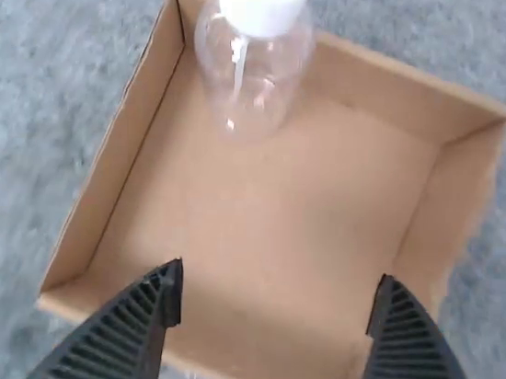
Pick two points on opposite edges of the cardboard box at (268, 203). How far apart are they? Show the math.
Actual size ≈ 16.7 cm
Opposite edges: (108, 133), (446, 282)
Size in pixels = √((446 - 108)² + (282 - 133)²) = 369 px
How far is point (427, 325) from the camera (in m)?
0.10
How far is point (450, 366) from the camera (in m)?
0.09
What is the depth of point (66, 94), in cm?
24.1
